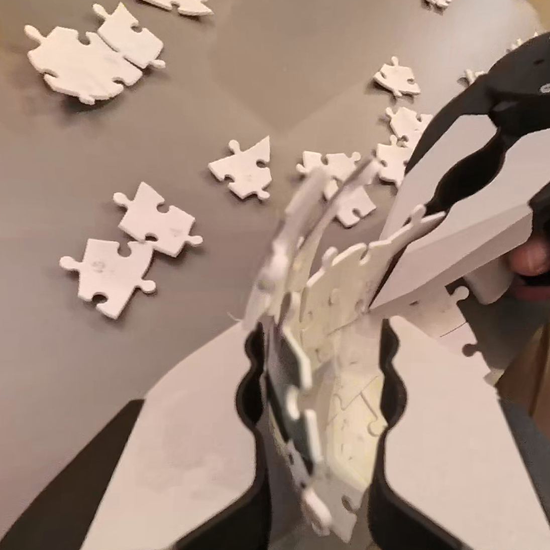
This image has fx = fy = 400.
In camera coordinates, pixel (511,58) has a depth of 19.7 cm.
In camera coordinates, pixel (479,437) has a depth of 7.2 cm.
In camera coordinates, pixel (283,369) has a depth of 8.7 cm.
